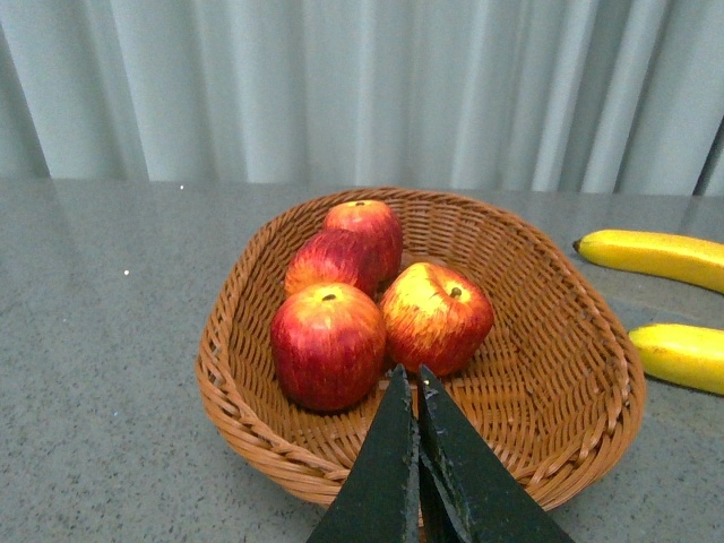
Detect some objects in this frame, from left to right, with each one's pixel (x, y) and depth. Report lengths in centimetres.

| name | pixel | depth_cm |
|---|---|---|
| red apple | [328, 341] | 23.5 |
| red apple | [337, 255] | 30.2 |
| red apple | [376, 220] | 35.1 |
| red apple | [437, 318] | 25.7 |
| brown wicker basket | [557, 389] | 26.1 |
| yellow banana | [688, 355] | 29.1 |
| yellow banana | [697, 261] | 41.1 |

